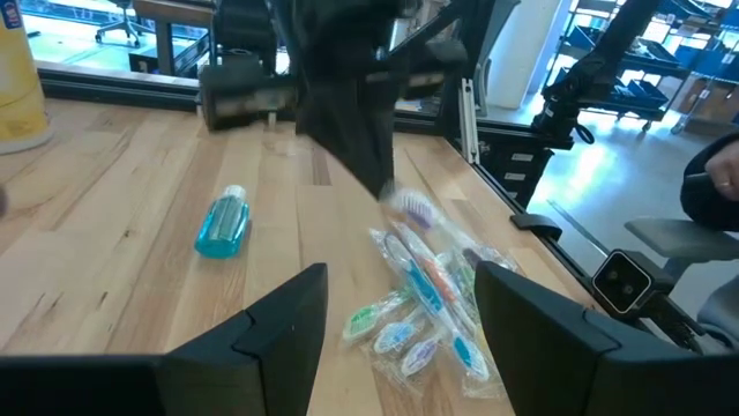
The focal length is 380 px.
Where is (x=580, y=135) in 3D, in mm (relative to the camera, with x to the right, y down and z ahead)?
(426, -154, 759)

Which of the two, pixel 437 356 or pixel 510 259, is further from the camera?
pixel 510 259

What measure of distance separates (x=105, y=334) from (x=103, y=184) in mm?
202

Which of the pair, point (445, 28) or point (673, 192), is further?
point (673, 192)

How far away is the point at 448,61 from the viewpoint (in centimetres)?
26.6

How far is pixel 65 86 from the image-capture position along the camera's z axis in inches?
21.07

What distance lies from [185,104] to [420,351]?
520 millimetres

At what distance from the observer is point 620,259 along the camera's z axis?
0.332 meters

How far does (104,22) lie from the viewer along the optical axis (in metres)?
3.714

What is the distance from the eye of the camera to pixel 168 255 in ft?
0.998

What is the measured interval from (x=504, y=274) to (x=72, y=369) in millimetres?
86

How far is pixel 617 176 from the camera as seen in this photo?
3.256 m

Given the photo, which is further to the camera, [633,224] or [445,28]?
[633,224]

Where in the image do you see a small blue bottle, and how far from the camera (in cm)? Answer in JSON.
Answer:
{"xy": [222, 222], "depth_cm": 32.5}

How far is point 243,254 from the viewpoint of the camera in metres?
0.321

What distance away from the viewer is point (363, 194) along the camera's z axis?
449mm

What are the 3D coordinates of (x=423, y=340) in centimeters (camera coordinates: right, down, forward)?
(3.8, 9.5, 27.5)

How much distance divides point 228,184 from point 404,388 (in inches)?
11.50
